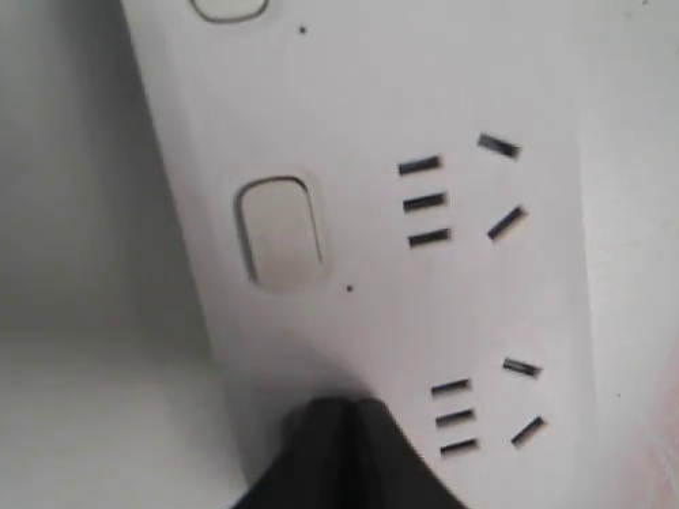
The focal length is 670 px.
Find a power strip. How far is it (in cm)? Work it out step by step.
Pixel: (372, 159)
Opposite edges: (196, 276), (583, 248)
Size in the image = √((583 − 196)² + (276 − 248)²) = 388 px
Physical size ≈ 6.7 cm
Distance from the camera = focal length × physical size / size in the image = 670 × 6.7 / 388 = 11.6 cm
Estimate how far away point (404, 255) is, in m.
0.113
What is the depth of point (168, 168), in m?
0.102
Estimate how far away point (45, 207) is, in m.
0.111
